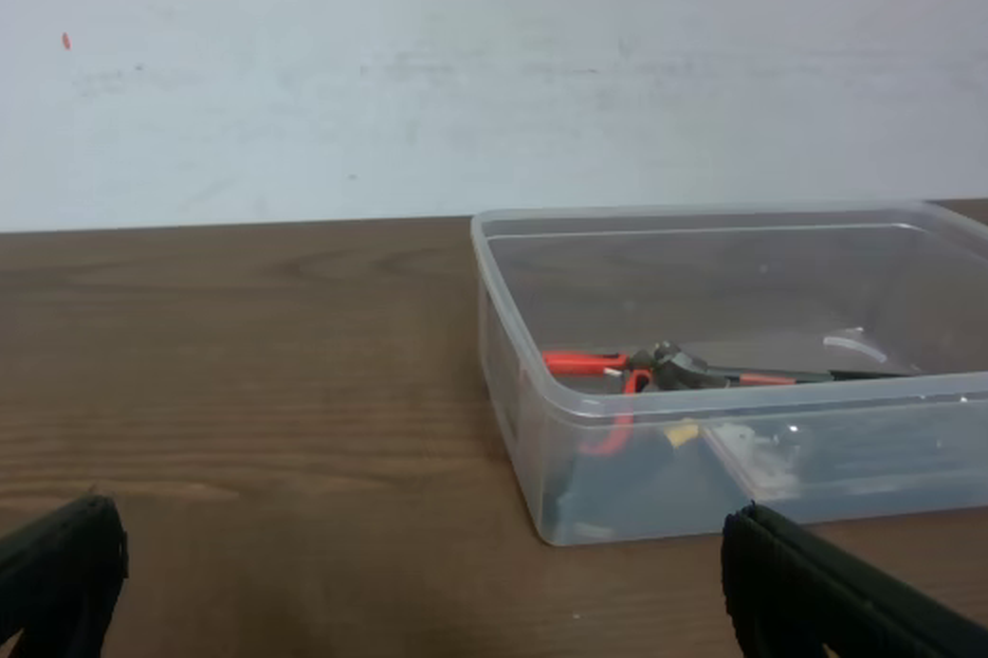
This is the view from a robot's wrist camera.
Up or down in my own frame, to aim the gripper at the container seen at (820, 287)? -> down
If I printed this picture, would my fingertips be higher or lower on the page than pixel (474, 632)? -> higher
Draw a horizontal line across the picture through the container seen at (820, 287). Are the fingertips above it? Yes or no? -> no
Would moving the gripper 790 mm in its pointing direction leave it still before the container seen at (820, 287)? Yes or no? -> no
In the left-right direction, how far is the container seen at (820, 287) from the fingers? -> right 0.281 m
